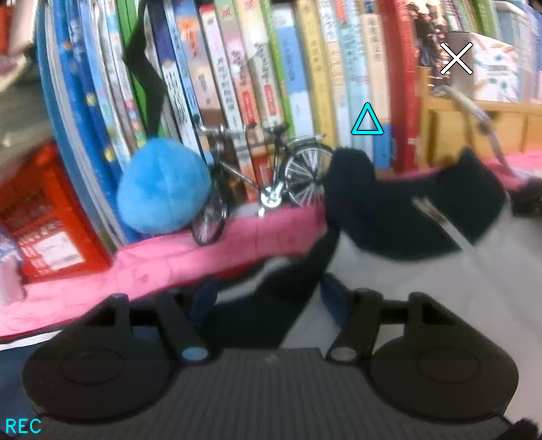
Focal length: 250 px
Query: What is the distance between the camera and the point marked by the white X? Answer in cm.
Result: 20.4 centimetres.
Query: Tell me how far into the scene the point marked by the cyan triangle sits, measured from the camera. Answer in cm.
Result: 24.4 centimetres.
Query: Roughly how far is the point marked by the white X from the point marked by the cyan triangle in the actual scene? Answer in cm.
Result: 16.8 centimetres.
